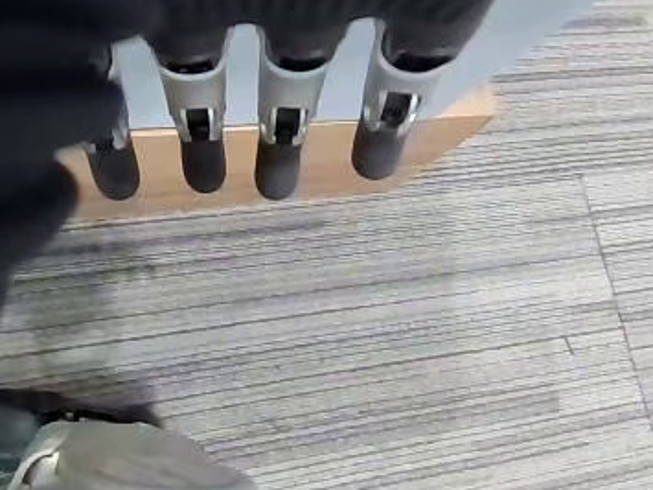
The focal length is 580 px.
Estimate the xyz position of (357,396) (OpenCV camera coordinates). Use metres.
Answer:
(0.029, 0.152, 0.599)

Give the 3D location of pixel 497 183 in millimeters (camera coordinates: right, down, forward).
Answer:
(187, -70, 710)

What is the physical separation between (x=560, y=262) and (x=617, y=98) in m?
0.235

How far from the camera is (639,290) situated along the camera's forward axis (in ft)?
2.452

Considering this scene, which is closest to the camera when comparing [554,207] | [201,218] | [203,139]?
[203,139]

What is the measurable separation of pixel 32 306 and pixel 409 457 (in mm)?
397

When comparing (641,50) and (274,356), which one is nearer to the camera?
(274,356)

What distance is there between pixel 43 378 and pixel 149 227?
174mm

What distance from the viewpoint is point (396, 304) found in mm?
635

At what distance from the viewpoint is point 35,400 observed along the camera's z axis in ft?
1.591

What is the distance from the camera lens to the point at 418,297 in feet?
2.118

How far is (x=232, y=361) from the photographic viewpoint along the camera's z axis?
560 millimetres

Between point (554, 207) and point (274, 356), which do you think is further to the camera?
point (554, 207)

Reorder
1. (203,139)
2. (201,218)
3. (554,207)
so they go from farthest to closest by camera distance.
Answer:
(554,207), (201,218), (203,139)

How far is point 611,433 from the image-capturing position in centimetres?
69.5

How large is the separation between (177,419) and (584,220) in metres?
0.513

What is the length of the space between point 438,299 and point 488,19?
338 millimetres

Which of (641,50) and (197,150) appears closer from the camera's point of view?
(197,150)

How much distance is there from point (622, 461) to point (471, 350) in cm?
20.1

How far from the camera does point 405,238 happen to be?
0.655m

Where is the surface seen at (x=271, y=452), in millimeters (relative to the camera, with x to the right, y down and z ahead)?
(-53, 198, 556)

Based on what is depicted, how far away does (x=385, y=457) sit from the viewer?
23.52 inches

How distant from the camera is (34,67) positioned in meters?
0.054
